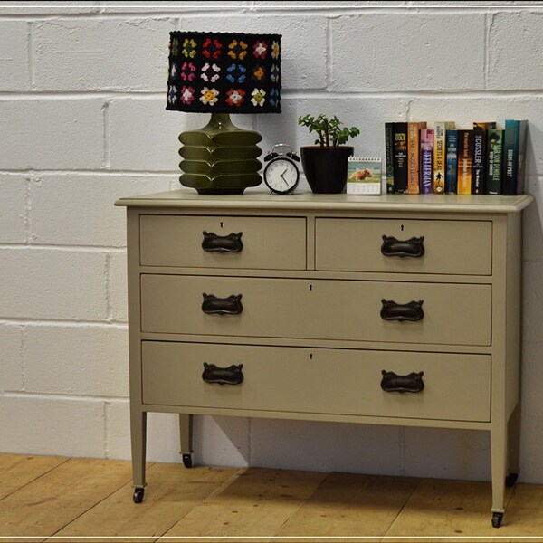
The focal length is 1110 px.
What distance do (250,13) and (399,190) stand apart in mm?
685

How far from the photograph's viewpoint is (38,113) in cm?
338

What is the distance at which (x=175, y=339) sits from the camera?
114 inches

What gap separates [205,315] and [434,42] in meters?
1.01

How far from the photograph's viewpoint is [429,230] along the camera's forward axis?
2699mm

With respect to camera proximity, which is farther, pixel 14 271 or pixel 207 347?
pixel 14 271

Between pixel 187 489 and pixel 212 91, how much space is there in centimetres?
111

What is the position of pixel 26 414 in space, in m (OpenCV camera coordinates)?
(-0.77, 0.45, 3.49)

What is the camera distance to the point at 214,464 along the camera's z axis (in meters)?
3.36

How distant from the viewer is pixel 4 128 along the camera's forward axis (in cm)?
341

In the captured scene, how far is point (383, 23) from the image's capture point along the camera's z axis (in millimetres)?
3121

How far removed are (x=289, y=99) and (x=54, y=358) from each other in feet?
3.56

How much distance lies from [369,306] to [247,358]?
347 millimetres

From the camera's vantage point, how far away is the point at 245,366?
2.84 metres

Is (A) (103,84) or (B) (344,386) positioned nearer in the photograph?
(B) (344,386)

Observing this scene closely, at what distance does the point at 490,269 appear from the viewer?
2664mm

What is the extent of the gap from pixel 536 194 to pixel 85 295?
1376 mm

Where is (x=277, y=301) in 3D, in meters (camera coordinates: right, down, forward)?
(0.01, 0.08, 2.80)

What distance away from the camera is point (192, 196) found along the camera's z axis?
2930 mm

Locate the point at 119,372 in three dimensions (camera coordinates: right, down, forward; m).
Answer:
(-0.47, 0.31, 3.40)
